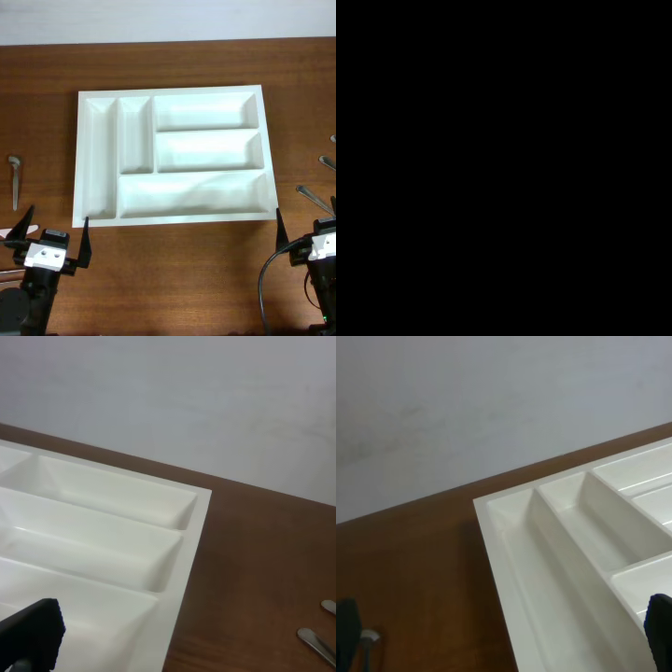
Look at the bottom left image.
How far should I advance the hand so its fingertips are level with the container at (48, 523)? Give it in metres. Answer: Estimated 0.244 m.
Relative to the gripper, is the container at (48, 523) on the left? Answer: yes
